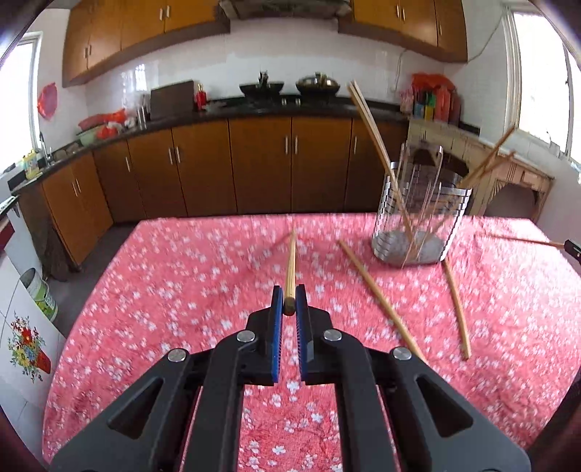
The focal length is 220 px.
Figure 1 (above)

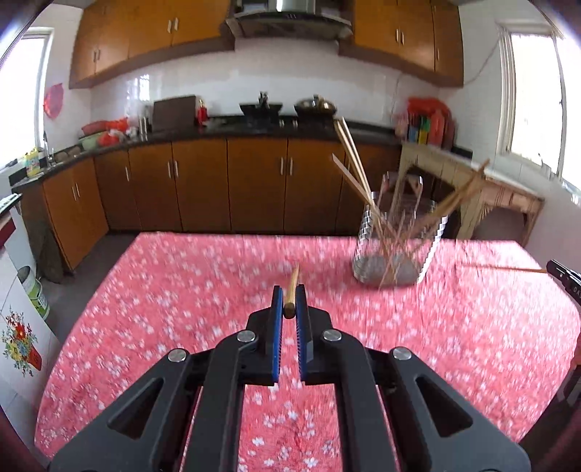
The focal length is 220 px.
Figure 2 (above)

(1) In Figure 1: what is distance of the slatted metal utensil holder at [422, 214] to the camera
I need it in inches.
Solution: 10.3 in
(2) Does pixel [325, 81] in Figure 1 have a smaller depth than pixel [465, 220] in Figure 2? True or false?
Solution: False
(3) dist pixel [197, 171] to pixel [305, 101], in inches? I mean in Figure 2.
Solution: 33.4 in
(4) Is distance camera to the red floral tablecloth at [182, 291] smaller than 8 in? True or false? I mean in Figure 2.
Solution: False
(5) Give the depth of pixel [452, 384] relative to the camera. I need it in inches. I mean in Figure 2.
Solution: 6.7 in
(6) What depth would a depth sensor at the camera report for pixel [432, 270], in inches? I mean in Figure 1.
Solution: 11.4 in
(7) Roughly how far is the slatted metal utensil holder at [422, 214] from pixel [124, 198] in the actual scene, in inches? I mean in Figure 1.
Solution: 70.0 in
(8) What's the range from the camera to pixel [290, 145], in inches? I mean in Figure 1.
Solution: 49.0 in
